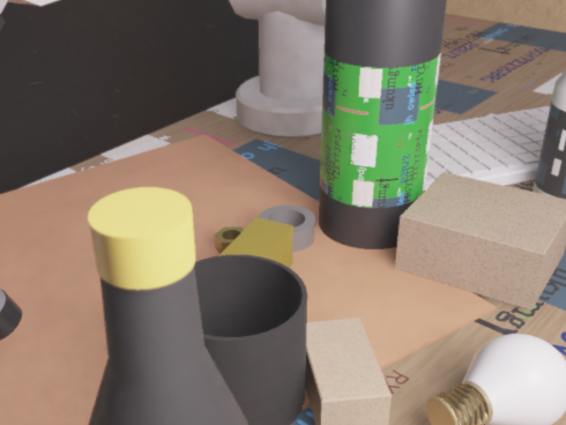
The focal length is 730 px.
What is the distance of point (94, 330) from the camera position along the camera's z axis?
522 millimetres

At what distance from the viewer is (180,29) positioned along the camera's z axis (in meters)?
1.308

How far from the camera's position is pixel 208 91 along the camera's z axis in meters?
1.413

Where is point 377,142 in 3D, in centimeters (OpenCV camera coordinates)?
(7.1, -5.3, 57.3)

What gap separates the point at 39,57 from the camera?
1.100m

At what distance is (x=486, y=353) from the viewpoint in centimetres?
43.5

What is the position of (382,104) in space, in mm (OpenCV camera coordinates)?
(73, -80, 558)

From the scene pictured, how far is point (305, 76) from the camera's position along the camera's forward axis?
823mm

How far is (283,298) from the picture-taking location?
46.5cm

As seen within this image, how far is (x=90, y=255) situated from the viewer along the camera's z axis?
61.1 cm

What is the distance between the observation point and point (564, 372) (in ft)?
1.391
